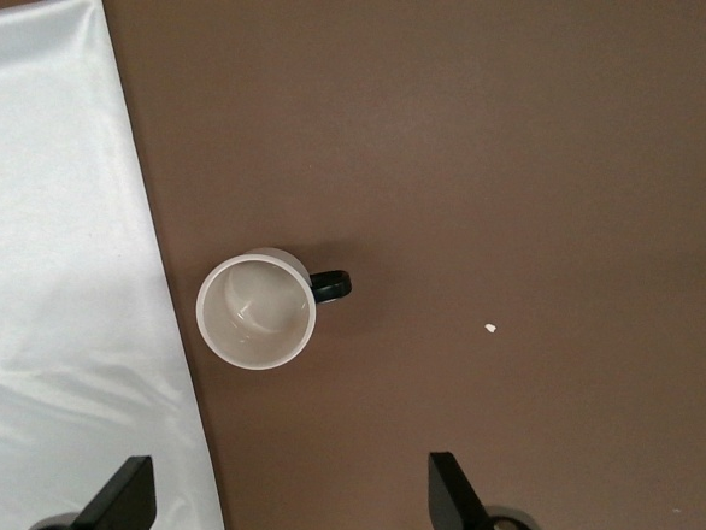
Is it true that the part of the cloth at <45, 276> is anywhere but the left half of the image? no
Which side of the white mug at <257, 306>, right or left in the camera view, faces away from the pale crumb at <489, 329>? left
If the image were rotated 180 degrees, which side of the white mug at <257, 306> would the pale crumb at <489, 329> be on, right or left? left
